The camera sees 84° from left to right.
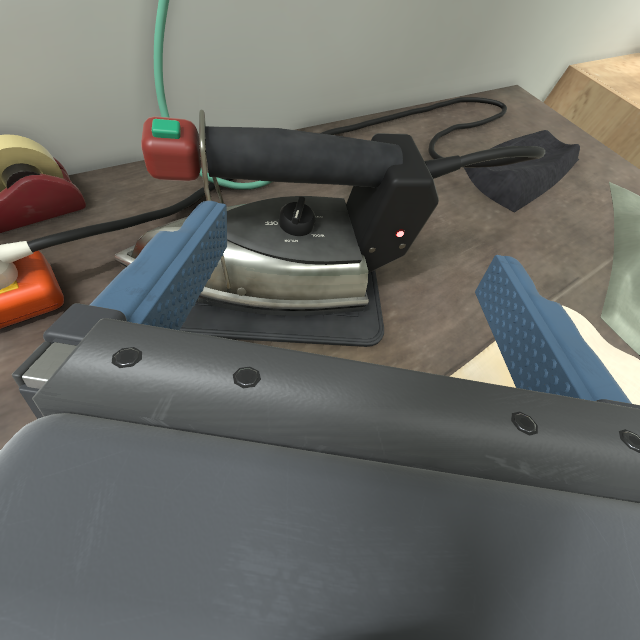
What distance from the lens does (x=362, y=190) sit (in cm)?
29.8

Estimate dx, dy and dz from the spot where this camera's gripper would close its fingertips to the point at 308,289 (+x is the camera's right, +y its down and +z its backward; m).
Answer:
(-0.026, 0.003, -0.160)

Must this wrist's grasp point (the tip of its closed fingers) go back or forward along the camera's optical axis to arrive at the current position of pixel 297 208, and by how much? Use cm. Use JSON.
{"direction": "forward", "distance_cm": 14.1}

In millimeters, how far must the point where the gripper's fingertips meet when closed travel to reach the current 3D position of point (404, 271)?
261

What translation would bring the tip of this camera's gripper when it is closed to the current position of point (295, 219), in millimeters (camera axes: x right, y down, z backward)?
(-36, -52, -136)

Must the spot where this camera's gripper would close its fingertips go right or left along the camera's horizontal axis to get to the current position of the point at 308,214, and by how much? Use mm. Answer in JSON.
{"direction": "left", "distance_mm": 26}

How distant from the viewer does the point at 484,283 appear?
0.15m

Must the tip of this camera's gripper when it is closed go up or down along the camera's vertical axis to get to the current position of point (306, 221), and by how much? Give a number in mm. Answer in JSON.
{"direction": "up", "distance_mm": 53}

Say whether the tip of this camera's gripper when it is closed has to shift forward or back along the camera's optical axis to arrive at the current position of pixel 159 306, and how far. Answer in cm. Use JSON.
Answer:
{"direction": "back", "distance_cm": 5.6}

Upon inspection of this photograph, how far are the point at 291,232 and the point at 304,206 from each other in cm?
2.7

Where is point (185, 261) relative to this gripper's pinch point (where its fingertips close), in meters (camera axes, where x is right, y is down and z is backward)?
(-0.057, 0.012, 0.042)

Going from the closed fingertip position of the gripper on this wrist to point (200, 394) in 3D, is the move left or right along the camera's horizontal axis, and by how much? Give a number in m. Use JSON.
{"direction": "left", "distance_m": 0.036}

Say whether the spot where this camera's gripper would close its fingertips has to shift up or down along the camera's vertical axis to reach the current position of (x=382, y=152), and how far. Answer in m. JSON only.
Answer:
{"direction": "up", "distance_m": 0.092}

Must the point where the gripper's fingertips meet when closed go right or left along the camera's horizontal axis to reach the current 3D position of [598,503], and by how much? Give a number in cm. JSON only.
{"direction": "right", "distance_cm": 2.7}

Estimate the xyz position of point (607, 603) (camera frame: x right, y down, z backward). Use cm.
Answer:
(3.5, 3.5, -4.3)

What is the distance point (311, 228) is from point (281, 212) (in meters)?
0.03

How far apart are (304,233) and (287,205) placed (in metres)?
0.03

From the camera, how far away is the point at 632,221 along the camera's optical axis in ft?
1.70

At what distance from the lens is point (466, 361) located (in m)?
0.35

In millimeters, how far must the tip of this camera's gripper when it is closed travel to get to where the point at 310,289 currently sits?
162
